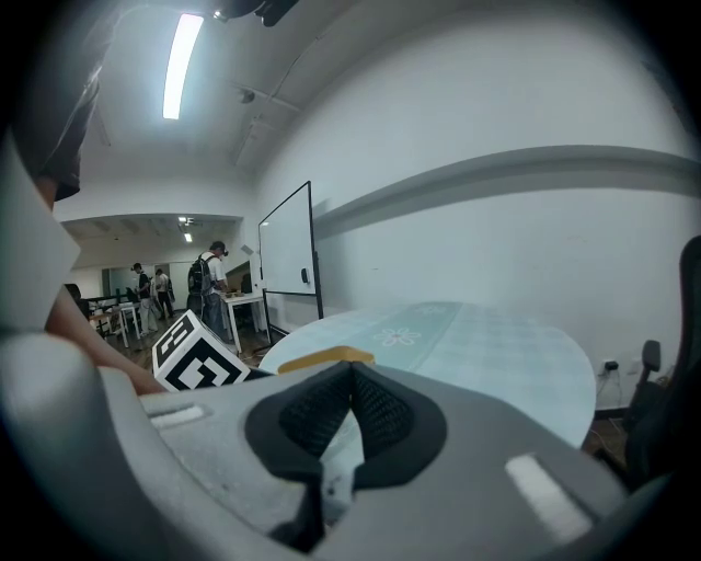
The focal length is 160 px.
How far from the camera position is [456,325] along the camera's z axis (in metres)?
0.551

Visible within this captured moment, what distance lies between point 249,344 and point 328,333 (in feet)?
8.332

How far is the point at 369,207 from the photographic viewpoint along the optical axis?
4.017 feet

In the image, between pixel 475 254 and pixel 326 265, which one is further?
pixel 326 265

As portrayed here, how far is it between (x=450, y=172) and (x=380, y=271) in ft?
2.597

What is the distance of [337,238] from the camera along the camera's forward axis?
1.487 m

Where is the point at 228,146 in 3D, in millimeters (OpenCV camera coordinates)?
(-2109, -2277, 1951)

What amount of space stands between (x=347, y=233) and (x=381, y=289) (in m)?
0.569

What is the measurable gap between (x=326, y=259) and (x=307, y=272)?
0.391 metres

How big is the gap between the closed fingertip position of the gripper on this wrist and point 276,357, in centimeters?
45.8

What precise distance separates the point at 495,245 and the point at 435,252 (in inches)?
13.62

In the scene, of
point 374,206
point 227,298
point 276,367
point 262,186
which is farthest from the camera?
point 262,186

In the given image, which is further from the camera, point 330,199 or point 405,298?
point 330,199

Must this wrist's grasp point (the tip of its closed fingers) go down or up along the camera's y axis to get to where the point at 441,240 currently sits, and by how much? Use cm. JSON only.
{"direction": "up", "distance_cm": 28.9}

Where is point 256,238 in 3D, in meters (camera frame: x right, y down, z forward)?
(-1.749, -0.761, 2.741)

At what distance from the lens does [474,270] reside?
79.8 centimetres

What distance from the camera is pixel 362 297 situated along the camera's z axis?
136.2cm

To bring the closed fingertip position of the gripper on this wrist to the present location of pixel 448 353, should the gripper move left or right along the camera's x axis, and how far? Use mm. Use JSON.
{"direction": "right", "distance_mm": 263}

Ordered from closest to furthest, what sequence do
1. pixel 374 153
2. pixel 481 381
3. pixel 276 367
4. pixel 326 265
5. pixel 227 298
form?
pixel 481 381 < pixel 276 367 < pixel 374 153 < pixel 326 265 < pixel 227 298

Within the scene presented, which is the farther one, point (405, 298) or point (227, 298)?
point (227, 298)

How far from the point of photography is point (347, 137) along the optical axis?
1097 millimetres

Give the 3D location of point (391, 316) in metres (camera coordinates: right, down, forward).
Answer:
(0.195, 0.181, 0.797)

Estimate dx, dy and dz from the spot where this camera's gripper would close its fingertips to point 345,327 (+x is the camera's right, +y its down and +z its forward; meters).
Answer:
(-0.022, 0.156, 0.604)

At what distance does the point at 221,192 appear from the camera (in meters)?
2.212

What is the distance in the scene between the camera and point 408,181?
874mm

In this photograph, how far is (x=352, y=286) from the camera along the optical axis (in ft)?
4.688

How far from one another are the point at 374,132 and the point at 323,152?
0.565 meters
